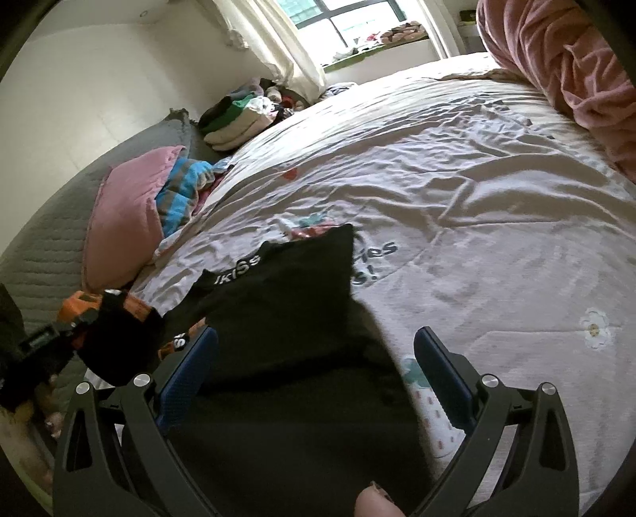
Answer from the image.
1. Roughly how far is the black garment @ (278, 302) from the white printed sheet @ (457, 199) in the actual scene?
247 millimetres.
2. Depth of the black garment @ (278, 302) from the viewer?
287 millimetres.
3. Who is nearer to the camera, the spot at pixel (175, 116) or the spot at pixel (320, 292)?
The spot at pixel (320, 292).
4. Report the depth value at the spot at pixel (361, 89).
1104 millimetres.
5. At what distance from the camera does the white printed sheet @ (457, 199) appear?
245 millimetres.
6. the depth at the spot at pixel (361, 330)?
203 millimetres.
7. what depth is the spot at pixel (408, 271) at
236 millimetres.
